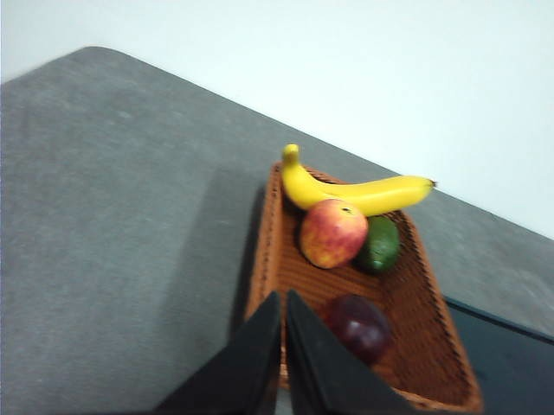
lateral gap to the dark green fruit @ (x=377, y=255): right: 10.2 cm
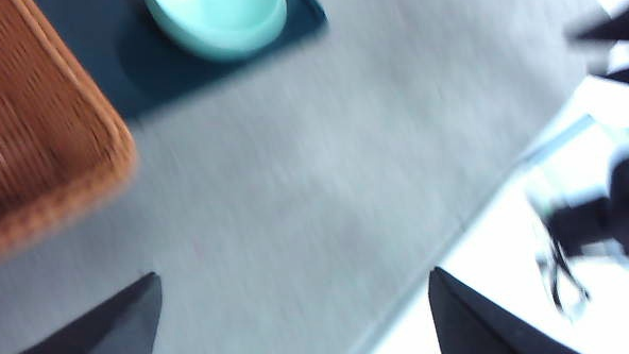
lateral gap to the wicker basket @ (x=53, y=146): left: 16.9 cm
